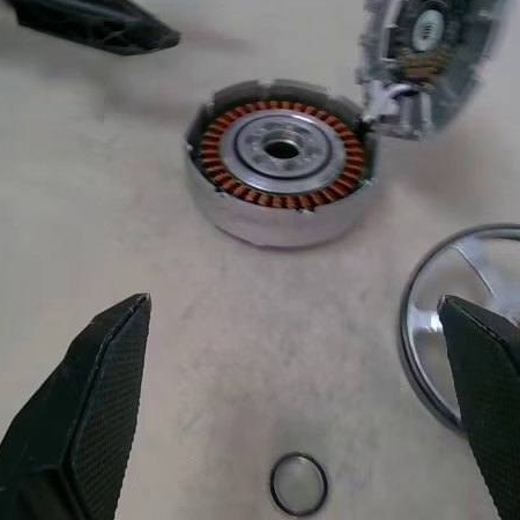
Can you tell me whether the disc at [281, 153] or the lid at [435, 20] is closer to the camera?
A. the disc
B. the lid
B

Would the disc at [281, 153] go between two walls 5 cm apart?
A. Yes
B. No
B

